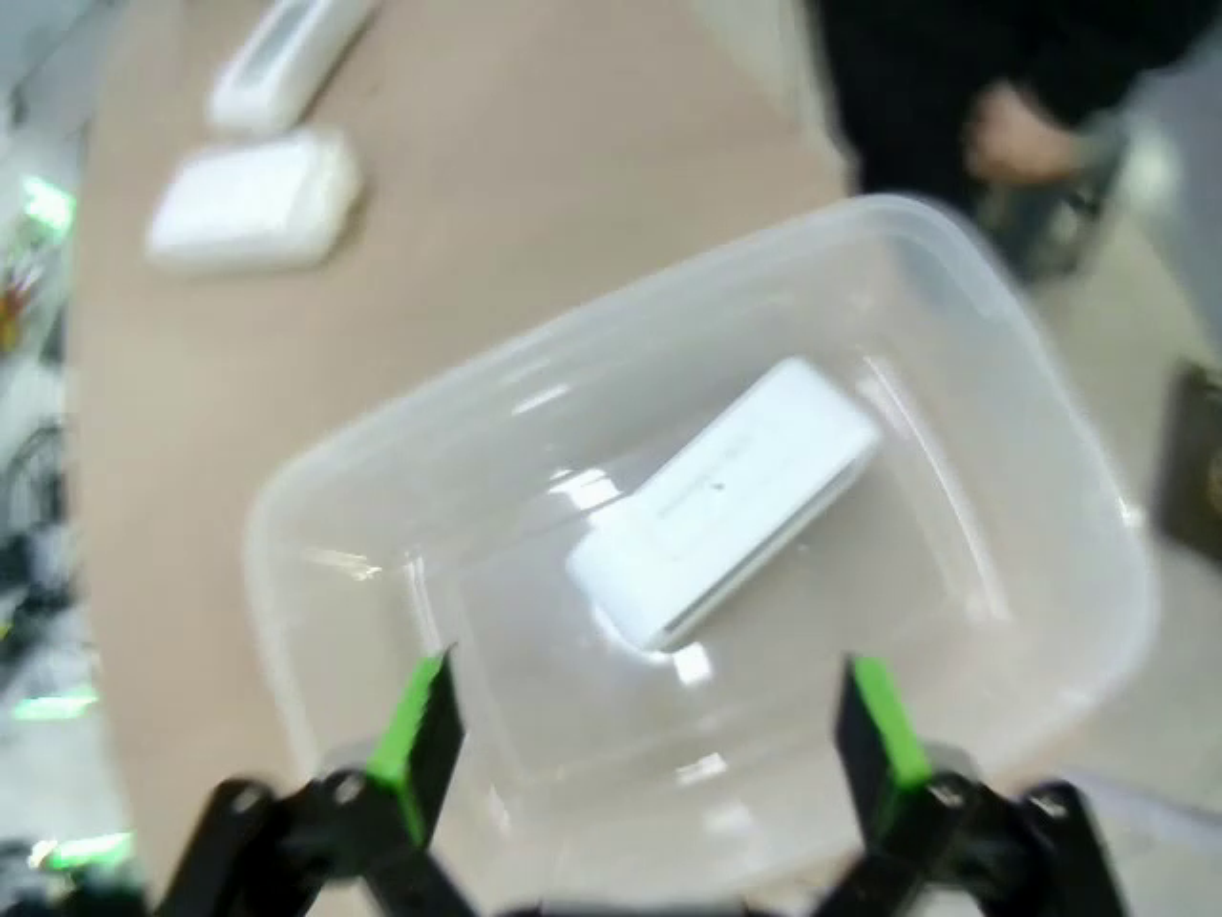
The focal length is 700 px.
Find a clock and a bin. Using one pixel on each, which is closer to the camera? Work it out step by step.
Clock: at (724, 501), depth ~ 26.4 cm
Bin: at (344, 556), depth ~ 31.4 cm
Comparison: 26.4 < 31.4
Answer: clock
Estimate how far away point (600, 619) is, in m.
0.333
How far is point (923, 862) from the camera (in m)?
0.073
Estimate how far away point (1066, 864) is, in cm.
6.6
